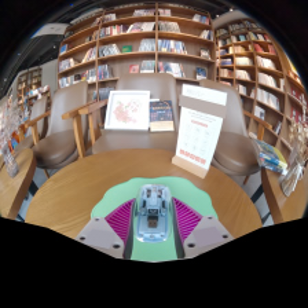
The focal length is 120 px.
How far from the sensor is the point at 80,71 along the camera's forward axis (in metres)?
1.423

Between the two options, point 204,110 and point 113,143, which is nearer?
point 204,110

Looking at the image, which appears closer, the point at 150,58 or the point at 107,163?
the point at 107,163

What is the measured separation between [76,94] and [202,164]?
1.068 meters

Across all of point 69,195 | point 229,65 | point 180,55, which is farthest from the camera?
point 229,65

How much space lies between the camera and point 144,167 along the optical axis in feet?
1.096

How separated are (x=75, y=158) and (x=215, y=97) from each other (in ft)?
2.620

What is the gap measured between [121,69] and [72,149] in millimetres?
1616

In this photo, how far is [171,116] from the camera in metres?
0.774

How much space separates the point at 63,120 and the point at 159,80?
0.885m

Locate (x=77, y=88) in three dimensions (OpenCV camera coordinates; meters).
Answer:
(-0.661, -0.561, 0.764)

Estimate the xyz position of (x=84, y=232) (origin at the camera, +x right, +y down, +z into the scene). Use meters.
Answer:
(-0.056, 0.064, 0.067)

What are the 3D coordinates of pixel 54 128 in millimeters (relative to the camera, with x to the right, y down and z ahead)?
(-939, -235, 811)

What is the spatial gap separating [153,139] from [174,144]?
124 millimetres

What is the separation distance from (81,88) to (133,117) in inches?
22.34

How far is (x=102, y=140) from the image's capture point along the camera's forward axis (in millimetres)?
658

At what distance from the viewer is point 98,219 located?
92 millimetres

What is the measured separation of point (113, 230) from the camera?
8.0 centimetres

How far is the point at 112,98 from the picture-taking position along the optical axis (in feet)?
2.464

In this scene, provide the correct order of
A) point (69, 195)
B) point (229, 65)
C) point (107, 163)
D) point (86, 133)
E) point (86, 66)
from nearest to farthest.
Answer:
point (69, 195) → point (107, 163) → point (86, 133) → point (86, 66) → point (229, 65)

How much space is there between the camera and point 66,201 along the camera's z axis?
213 mm

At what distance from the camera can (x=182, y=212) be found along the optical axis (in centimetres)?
11.4

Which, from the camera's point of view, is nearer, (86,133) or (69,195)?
(69,195)
